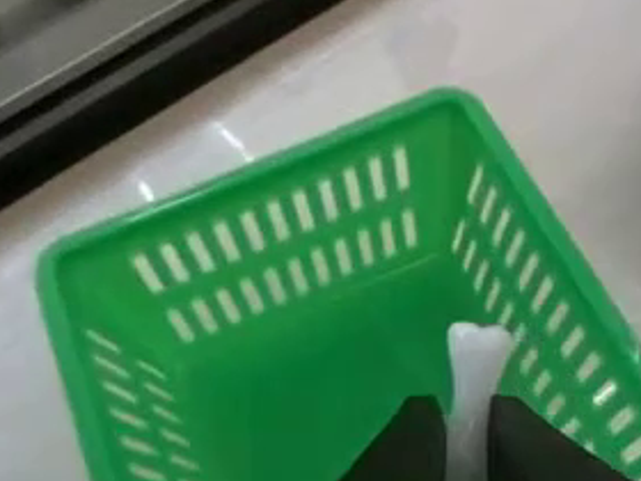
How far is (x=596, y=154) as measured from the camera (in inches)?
9.42

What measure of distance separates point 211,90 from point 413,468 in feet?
0.698

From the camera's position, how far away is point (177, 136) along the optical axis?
10.35 inches

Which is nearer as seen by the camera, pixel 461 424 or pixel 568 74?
pixel 461 424

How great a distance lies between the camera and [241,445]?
8.11 inches

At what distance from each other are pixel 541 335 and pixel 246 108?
0.449ft

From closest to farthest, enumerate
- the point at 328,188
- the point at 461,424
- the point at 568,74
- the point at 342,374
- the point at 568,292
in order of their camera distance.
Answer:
1. the point at 461,424
2. the point at 568,292
3. the point at 328,188
4. the point at 342,374
5. the point at 568,74

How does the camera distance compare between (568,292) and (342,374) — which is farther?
(342,374)

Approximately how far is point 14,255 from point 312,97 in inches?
4.35

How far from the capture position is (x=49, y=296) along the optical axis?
169mm

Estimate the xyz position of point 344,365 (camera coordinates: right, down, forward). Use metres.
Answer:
(0.007, 0.036, 0.212)

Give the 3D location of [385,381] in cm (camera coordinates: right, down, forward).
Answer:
(1.9, 4.0, 20.8)

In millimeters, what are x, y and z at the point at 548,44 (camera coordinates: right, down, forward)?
(82, -70, 264)

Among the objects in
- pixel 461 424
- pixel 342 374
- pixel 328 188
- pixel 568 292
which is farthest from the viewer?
pixel 342 374

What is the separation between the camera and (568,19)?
0.269 metres

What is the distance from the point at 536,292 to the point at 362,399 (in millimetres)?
61

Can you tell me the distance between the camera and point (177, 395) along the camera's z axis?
0.207 metres

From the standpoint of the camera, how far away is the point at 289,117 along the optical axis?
0.261 m

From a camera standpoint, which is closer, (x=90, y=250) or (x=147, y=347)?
(x=90, y=250)

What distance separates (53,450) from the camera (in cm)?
21.4

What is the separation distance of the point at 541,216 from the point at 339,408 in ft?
0.266

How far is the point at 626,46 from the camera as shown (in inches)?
10.22

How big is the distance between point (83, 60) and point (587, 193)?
0.173m
